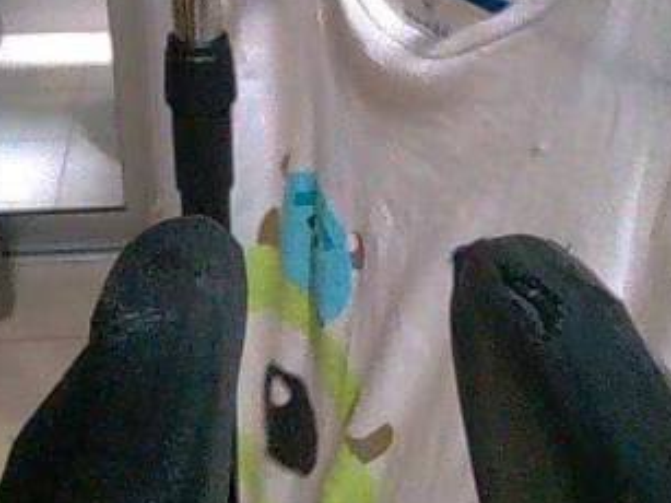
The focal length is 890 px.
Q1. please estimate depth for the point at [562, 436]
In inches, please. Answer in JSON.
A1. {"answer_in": 2.8}

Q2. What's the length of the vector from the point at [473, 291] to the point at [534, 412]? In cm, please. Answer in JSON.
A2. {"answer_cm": 2.0}

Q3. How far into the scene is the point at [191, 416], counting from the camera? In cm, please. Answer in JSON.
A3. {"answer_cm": 7.1}

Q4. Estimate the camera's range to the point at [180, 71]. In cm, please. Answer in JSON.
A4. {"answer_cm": 39.8}

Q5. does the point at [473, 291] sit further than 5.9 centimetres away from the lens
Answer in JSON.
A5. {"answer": true}

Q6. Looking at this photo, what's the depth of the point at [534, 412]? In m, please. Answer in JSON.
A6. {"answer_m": 0.075}

